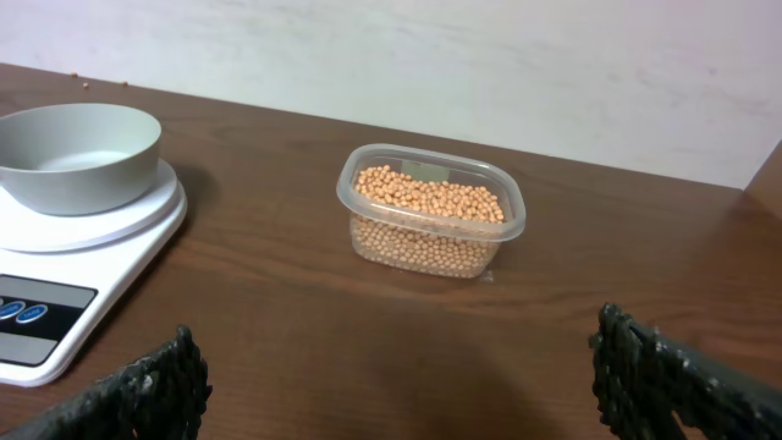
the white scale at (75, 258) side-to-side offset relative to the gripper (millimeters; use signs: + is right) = -225
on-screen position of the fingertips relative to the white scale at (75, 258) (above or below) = below
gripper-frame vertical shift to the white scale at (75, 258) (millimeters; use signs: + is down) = 72
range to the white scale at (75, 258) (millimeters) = 282
